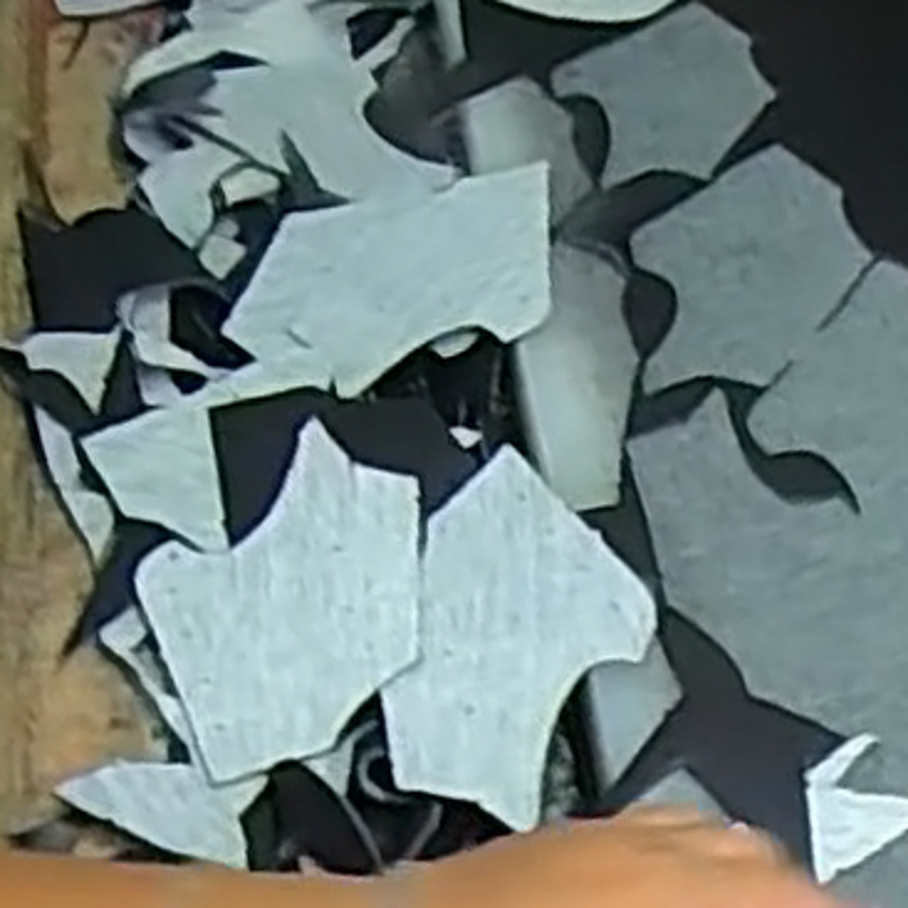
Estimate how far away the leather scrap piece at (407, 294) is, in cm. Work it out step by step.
Opposite edges: (222, 325), (549, 257)
Actual size ≈ 13.9 cm
Size in pixels = √((549 − 222)² + (325 − 257)²) = 334 px
Focal length ≈ 1670 px
Distance from the camera = focal length × actual size / size in pixels = 1670 × 13.9 / 334 = 69.5 cm
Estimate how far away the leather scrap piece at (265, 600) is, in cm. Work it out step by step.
Opposite edges: (175, 690), (417, 489)
Actual size ≈ 11.2 cm
Size in pixels = √((417 − 175)² + (690 − 489)²) = 315 px
Distance from the camera = focal length × actual size / size in pixels = 1670 × 11.2 / 315 = 59.4 cm
